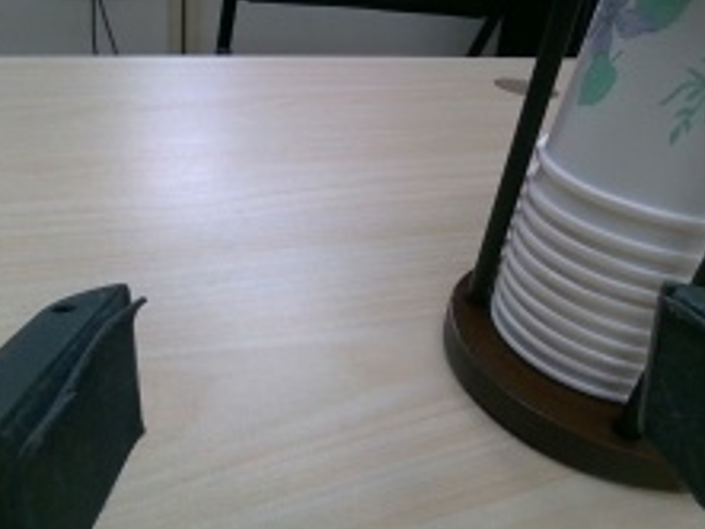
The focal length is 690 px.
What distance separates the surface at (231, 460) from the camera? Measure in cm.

17.0 cm

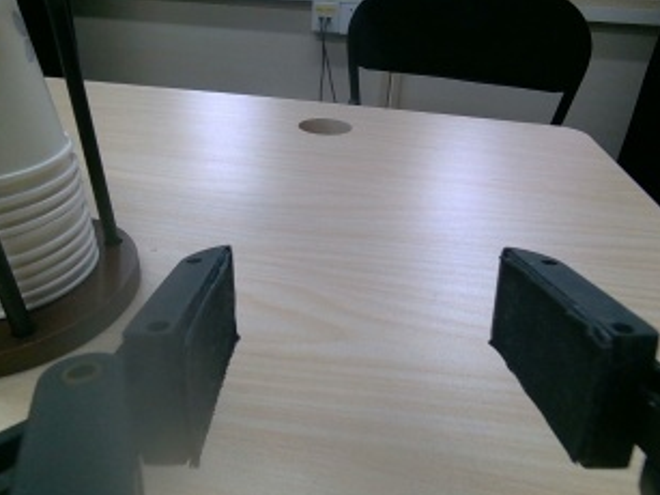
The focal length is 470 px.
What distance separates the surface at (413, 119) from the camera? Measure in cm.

46.7 cm

